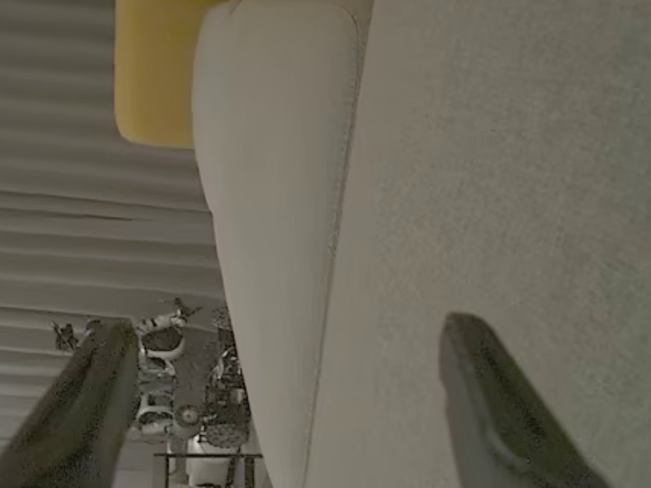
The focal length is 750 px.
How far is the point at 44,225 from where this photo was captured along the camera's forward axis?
12.720 feet

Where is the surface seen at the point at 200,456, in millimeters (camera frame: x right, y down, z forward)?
(-632, 1072, 3685)

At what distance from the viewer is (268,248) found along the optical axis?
79.9 cm

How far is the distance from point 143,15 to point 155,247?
1.514 meters

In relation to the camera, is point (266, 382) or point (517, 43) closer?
point (517, 43)

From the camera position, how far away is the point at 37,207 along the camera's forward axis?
3.841m

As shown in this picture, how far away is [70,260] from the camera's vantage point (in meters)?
3.955

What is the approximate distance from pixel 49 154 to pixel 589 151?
390.1 centimetres

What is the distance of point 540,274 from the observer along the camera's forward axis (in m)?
0.210

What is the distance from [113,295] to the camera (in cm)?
404.8

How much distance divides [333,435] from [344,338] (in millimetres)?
55

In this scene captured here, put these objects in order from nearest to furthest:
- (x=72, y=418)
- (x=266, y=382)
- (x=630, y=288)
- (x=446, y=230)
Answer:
1. (x=72, y=418)
2. (x=630, y=288)
3. (x=446, y=230)
4. (x=266, y=382)

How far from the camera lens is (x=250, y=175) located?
0.980 m

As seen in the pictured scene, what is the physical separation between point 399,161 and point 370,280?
61mm

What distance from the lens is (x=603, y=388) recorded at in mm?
184

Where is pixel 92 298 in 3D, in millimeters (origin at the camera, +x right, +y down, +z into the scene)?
(-1280, 300, 4023)

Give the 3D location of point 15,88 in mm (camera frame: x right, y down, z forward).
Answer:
(-1535, -769, 3661)

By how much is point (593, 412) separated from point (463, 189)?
98mm

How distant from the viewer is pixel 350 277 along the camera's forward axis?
39.8 centimetres

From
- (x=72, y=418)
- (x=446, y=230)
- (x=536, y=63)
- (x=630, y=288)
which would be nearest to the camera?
(x=72, y=418)

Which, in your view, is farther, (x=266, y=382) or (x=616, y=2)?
(x=266, y=382)

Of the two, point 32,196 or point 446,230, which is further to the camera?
point 32,196

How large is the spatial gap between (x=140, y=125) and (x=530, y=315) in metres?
2.940
